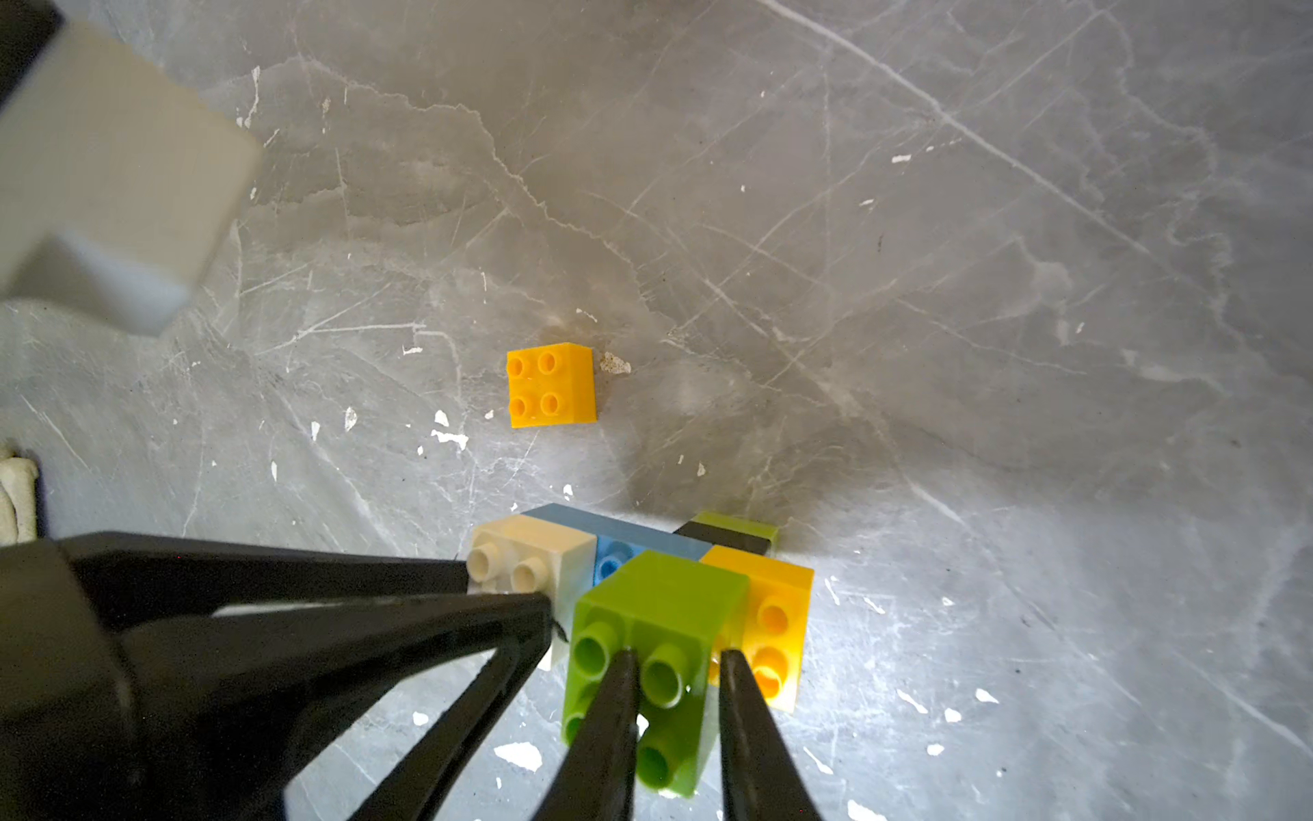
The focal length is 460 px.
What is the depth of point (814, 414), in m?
0.166
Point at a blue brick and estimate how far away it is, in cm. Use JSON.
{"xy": [622, 537], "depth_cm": 13.5}
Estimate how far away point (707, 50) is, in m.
0.175
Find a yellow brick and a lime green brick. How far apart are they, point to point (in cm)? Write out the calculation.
Yellow brick: pixel (554, 397), depth ≈ 17.9 cm
Lime green brick: pixel (718, 520), depth ≈ 17.1 cm
Difference in the image plane ≈ 7.6 cm
Depth difference = 17.9 - 17.1 = 0.8 cm
Total distance = √(difference in the image plane² + depth difference²) = √(7.6² + 0.8²) = 7.6 cm
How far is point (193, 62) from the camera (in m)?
0.267
